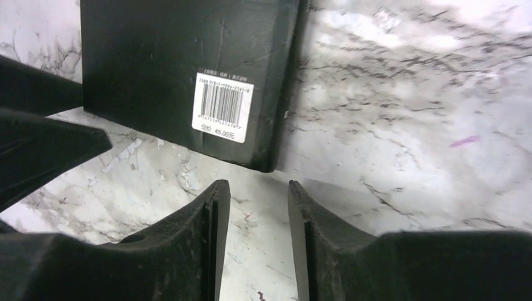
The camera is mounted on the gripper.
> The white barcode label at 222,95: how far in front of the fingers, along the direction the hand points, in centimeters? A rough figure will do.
4 cm
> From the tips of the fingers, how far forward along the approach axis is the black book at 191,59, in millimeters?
53 mm
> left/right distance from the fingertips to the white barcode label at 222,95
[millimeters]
left 19 mm
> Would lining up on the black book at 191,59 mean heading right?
nope
